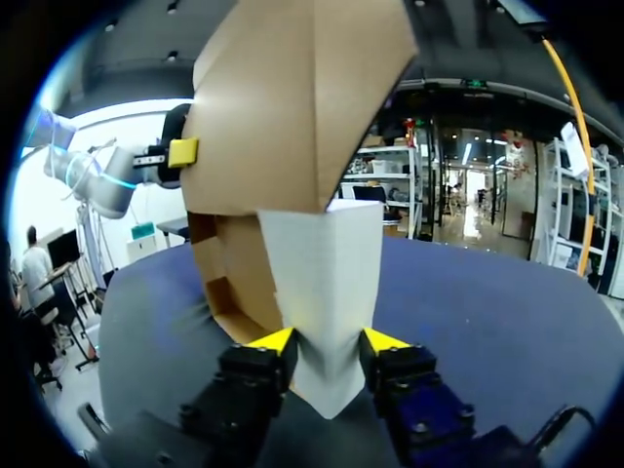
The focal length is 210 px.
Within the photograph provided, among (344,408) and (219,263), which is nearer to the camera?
(344,408)

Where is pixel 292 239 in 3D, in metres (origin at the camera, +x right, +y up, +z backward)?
(-0.014, 0.005, -0.083)

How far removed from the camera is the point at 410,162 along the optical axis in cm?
216.3

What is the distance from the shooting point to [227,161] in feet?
0.350

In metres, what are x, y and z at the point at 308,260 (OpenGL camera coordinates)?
(-0.007, -0.004, -0.082)

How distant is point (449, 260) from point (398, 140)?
2.352 metres

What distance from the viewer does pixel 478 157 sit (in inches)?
125.70

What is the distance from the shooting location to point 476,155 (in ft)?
10.510

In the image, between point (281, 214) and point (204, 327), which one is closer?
point (281, 214)

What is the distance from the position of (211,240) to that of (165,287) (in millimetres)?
209

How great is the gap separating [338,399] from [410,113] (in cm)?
351.5

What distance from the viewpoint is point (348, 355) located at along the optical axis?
0.101 m

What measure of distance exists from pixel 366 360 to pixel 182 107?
320 mm

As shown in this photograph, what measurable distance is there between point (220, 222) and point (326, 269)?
0.171m

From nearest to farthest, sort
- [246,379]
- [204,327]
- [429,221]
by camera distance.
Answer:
[246,379]
[204,327]
[429,221]

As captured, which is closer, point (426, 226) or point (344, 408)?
point (344, 408)

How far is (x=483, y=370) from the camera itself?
4.63 inches

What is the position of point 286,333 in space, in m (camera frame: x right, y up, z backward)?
(-0.021, -0.044, -0.100)

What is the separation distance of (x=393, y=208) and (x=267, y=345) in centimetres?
274.2

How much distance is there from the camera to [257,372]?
6.6 centimetres

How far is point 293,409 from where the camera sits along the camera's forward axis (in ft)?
0.379

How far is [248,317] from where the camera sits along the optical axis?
0.222 metres

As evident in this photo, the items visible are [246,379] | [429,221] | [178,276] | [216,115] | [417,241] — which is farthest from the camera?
[429,221]
